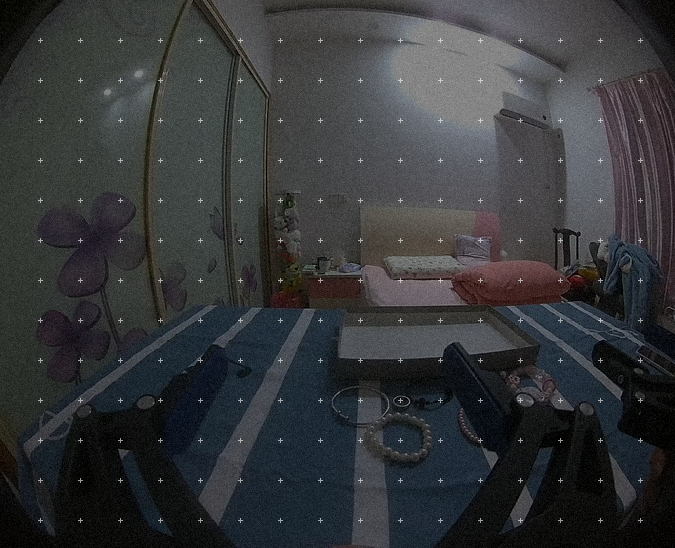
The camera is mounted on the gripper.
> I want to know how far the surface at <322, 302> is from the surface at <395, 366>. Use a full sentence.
The distance separating the surface at <322, 302> and the surface at <395, 366> is roughly 191.8 cm.
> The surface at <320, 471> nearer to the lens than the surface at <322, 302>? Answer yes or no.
yes
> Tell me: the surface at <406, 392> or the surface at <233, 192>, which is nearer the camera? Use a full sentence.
In this photo, of the surface at <406, 392> and the surface at <233, 192>, the one closer to the camera is the surface at <406, 392>.
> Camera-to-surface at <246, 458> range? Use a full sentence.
The surface at <246, 458> appears at a camera distance of 19.3 cm.
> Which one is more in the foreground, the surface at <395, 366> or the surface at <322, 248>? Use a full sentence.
Looking at the surface at <395, 366> and the surface at <322, 248>, what sits nearer the lens is the surface at <395, 366>.
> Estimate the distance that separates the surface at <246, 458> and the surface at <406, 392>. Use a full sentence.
The distance separating the surface at <246, 458> and the surface at <406, 392> is roughly 20.9 cm.
